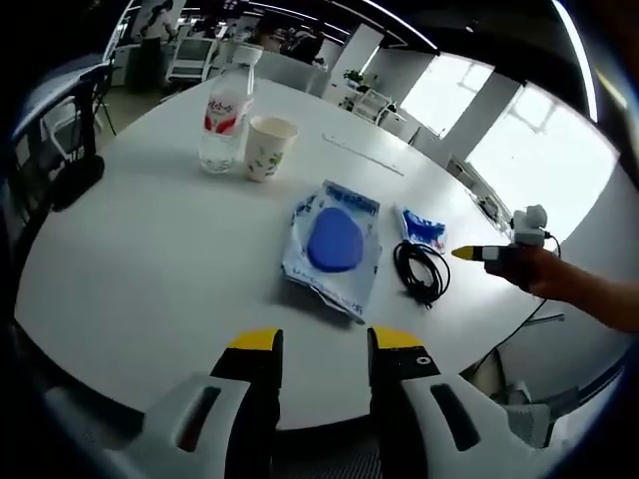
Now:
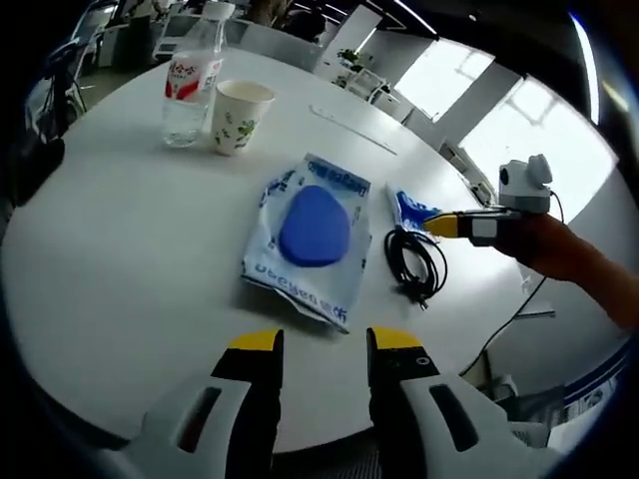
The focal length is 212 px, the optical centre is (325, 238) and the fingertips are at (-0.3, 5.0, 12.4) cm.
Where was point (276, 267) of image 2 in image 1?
[307, 271]
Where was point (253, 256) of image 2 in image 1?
[289, 262]
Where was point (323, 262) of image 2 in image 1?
[343, 269]
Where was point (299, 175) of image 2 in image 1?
[319, 198]
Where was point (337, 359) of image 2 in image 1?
[352, 348]
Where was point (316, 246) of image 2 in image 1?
[336, 256]
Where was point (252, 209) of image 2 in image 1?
[283, 226]
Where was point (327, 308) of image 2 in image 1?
[347, 304]
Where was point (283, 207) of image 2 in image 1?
[308, 224]
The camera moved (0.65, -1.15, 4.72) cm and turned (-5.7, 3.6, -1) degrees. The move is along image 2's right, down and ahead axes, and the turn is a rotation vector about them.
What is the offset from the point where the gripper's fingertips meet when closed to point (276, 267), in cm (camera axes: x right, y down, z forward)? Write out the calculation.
Match in image 1: (307, 271)
Lens distortion: small
Without the rotation = (307, 271) rotated by (5.7, -3.6, 1) degrees = (293, 249)
Disparity in y = 249 - 267 = -18 px
Pixels from centre = 249 - 238 = 11 px
Depth = (focal length × move down - pixels from centre × move ahead) / disparity = (212 × (-1.15) - 11 × 4.72) / (-18) = (-243.8 - 51.92) / (-18) = -295.72 / (-18) = 16.4 cm
Right of the camera ≈ -4.0 cm
Down from the camera ≈ 2.4 cm
From the fingertips = (right, down, depth) - fingertips = (-4.0, 2.4, 16.4) - (-0.3, 5.0, 12.4) = (-3.7, -2.6, 4.0) cm
Is that point where the fingertips would close? no
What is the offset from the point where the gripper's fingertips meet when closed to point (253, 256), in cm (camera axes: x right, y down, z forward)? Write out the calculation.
Match in image 1: (289, 262)
Lens distortion: too large to triangulate
Estimated depth ≈ 15.4 cm
Right of the camera ≈ -5.5 cm
Down from the camera ≈ 1.4 cm
From the fingertips = (right, down, depth) - fingertips = (-5.5, 1.4, 15.4) - (-0.3, 5.0, 12.4) = (-5.2, -3.6, 3.0) cm
Is that point where the fingertips would close? no
